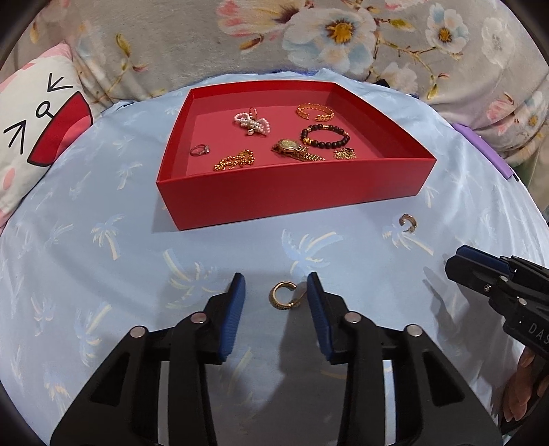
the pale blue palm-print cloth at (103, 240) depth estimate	14.1 cm.
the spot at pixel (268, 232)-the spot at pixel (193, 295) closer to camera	The spot at pixel (193, 295).
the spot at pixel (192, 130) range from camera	25.0 cm.
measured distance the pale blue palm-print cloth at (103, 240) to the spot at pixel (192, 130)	18.2 cm.
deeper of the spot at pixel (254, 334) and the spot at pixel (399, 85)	The spot at pixel (399, 85).
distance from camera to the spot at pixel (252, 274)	13.3 cm.
